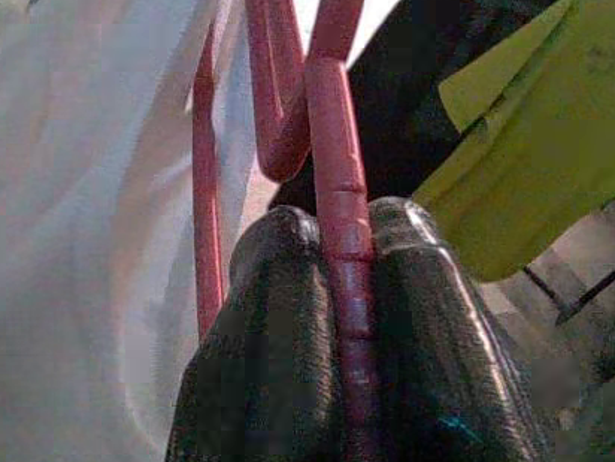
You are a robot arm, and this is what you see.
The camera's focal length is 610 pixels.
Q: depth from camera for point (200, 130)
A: 17.6 cm.
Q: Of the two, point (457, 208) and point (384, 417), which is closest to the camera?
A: Point (384, 417).
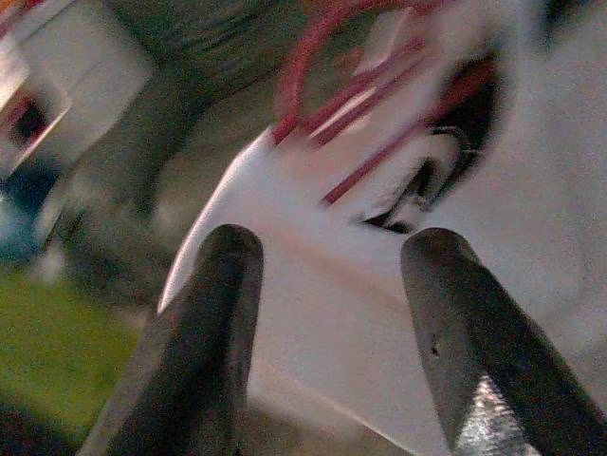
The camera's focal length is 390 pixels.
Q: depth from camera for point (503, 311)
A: 6.7 cm.
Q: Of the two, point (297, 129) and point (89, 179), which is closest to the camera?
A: Point (297, 129).
